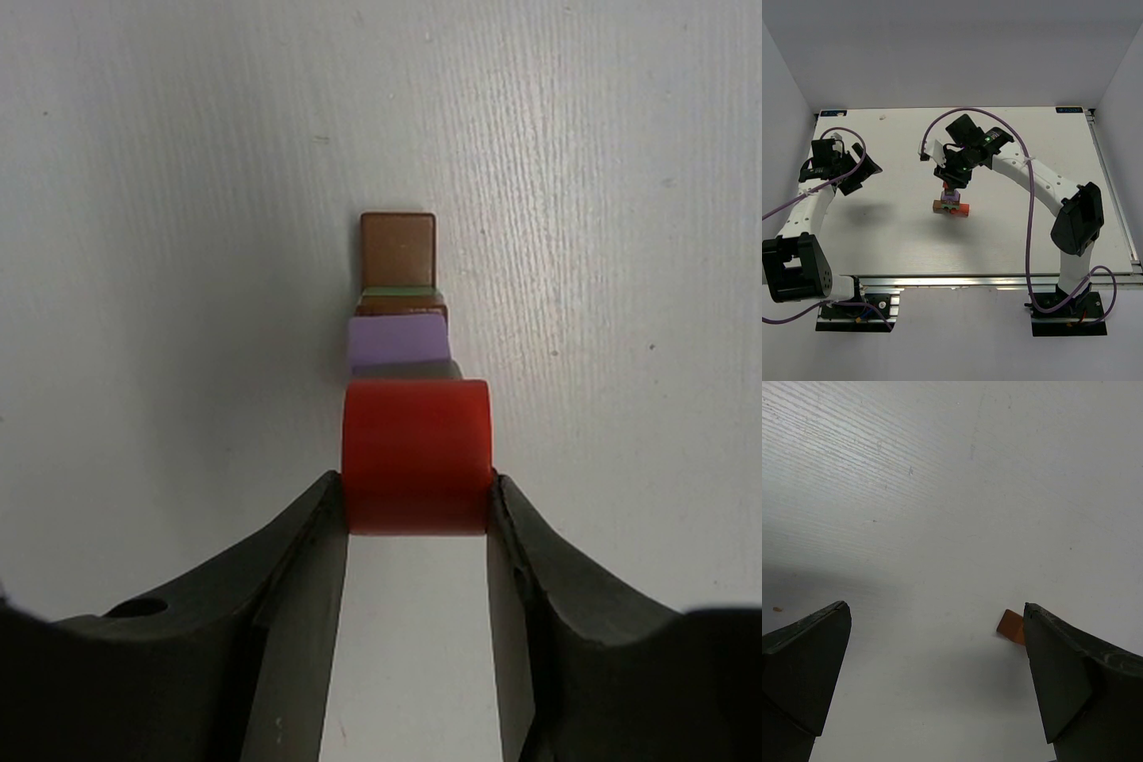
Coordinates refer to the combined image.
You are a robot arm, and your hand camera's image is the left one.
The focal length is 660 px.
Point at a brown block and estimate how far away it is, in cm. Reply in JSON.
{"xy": [398, 252], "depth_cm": 27.9}
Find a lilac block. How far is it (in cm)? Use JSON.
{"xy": [400, 348], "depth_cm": 19.8}
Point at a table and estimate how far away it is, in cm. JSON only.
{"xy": [716, 252], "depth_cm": 29.9}
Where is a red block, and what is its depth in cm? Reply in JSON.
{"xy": [416, 455], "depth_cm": 13.8}
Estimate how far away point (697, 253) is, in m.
0.298
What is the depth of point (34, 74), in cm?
25.9
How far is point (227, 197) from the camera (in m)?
0.277
